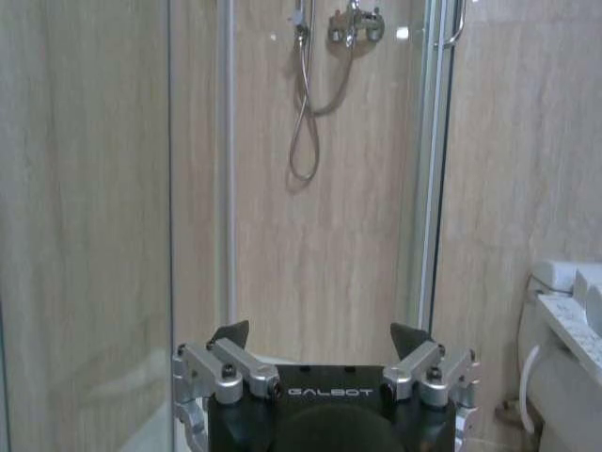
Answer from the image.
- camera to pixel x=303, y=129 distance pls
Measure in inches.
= 45.7
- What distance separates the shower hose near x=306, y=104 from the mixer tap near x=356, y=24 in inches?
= 10.5
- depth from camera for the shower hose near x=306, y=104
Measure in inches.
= 45.4
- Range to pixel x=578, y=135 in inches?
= 39.0
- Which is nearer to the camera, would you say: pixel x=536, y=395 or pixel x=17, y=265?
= pixel x=17, y=265
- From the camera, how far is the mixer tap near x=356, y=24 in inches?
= 41.2
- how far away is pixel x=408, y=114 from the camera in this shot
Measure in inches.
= 42.8
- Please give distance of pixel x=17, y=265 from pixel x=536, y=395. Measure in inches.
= 51.8
